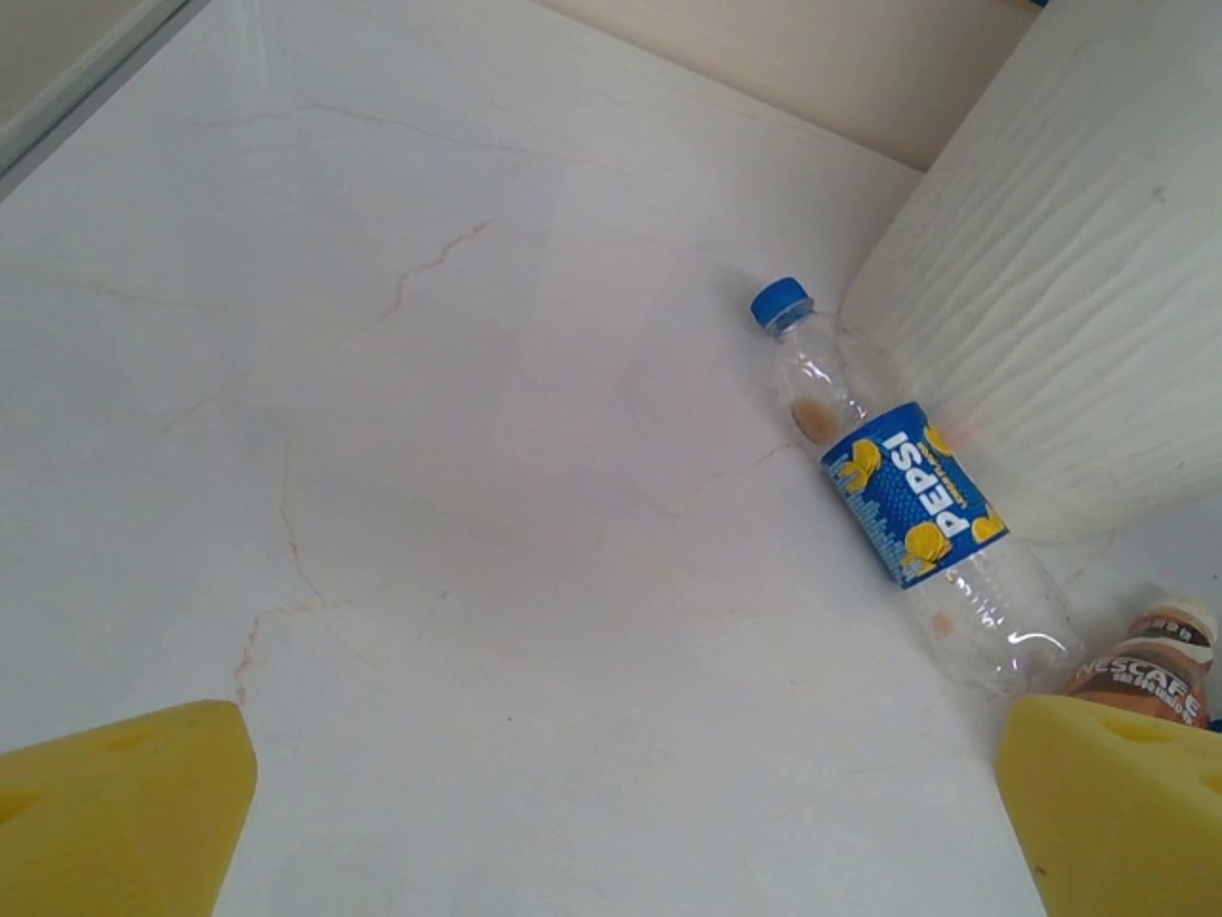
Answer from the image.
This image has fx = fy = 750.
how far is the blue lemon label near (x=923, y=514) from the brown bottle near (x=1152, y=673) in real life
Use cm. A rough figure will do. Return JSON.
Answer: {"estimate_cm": 13}
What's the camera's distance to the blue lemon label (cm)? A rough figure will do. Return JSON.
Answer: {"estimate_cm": 35}
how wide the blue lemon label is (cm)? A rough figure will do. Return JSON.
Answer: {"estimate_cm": 5}
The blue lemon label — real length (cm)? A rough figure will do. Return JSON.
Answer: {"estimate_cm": 8}
